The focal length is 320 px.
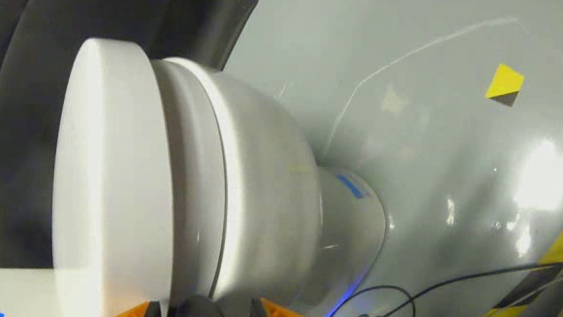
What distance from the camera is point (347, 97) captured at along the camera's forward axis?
51.7cm

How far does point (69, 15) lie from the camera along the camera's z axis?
0.553 m

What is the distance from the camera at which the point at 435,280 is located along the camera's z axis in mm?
338

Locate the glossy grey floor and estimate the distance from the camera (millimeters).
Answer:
(450, 109), 391 millimeters

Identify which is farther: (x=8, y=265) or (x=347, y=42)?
(x=8, y=265)

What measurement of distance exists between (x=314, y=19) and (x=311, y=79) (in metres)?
0.151

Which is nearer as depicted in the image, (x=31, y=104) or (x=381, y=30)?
(x=381, y=30)

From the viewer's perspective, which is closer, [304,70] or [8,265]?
[304,70]

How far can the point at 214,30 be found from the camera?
812 mm

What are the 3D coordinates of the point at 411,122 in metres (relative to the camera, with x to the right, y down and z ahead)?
(0.189, -0.060, 0.429)

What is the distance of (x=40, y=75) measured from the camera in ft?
1.871

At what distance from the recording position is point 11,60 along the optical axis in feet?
1.651

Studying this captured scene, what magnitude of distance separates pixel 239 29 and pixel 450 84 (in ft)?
2.043

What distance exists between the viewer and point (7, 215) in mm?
643

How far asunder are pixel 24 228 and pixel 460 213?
3.462 feet

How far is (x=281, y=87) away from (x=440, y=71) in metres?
0.324

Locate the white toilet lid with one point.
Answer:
(109,174)

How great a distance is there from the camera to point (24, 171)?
2.096ft

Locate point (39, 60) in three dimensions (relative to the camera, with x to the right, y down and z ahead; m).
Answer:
(-0.545, -0.283, 0.553)
